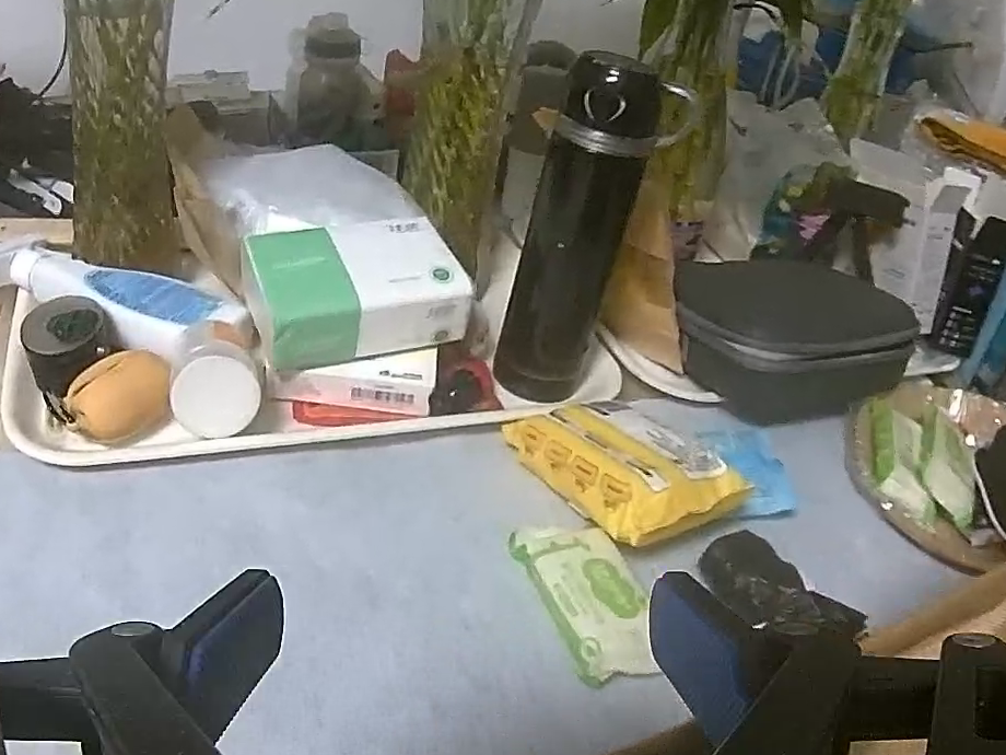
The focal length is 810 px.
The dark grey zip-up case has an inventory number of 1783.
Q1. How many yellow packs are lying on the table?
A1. Just one.

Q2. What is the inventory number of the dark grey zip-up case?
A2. Its inventory number is 1783.

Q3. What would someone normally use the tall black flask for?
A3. It is normally used for carrying drinks and keeping them hot or cold.

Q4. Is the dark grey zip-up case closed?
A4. Yes, the dark grey case is closed.

